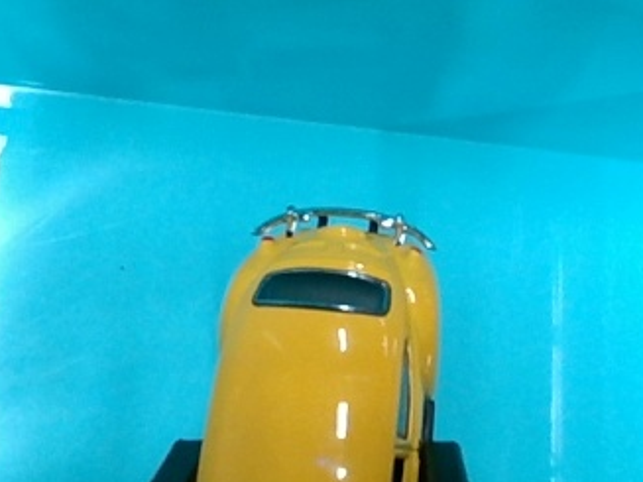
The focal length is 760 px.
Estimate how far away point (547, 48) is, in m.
0.19
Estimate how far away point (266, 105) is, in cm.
21.9
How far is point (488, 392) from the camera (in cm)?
22.4
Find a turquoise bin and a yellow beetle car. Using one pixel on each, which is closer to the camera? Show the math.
Turquoise bin: at (38, 58), depth ≈ 19.3 cm
Yellow beetle car: at (323, 398), depth ≈ 13.5 cm
Compare the depths: 13.5 < 19.3
Closer: yellow beetle car
